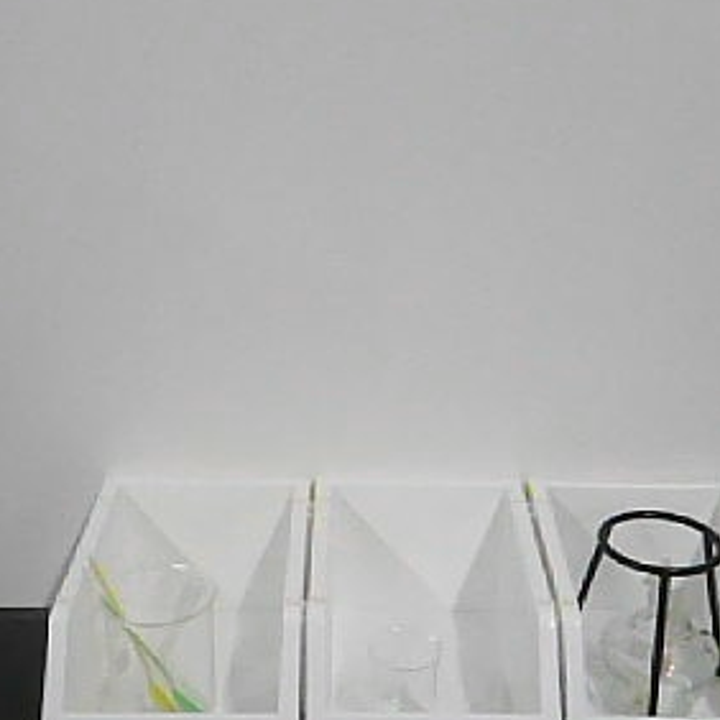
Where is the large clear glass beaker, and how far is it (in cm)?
(157, 619), 95.0 cm
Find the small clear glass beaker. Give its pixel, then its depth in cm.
(402, 654), 90.5 cm
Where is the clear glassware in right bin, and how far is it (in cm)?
(652, 652), 85.6 cm
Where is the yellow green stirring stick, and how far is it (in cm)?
(164, 690), 86.4 cm
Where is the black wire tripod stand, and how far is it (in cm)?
(601, 550), 92.9 cm
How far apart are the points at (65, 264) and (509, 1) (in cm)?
34.3
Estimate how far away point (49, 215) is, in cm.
85.5
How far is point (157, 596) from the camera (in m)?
0.954
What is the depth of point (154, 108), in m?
0.830
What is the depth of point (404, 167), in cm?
84.6
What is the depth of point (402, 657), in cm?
90.3
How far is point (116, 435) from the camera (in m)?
0.922
